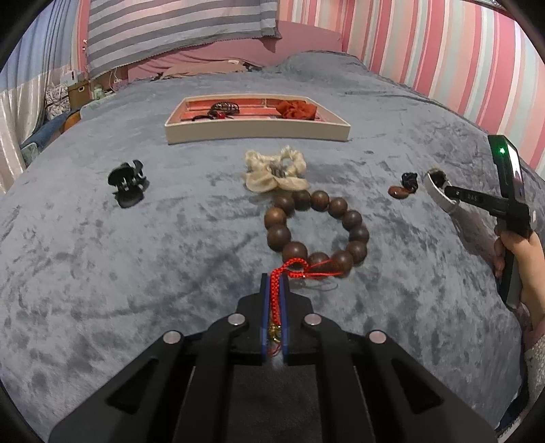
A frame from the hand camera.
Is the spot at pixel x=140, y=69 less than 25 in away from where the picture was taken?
no
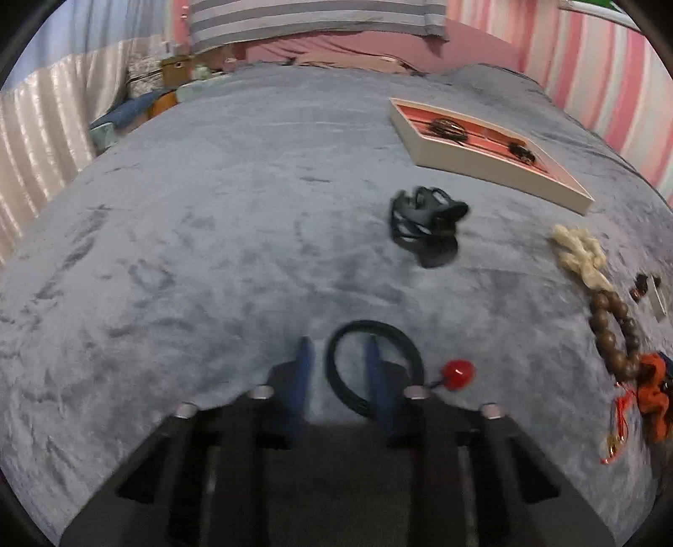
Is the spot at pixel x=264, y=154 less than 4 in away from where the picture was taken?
no
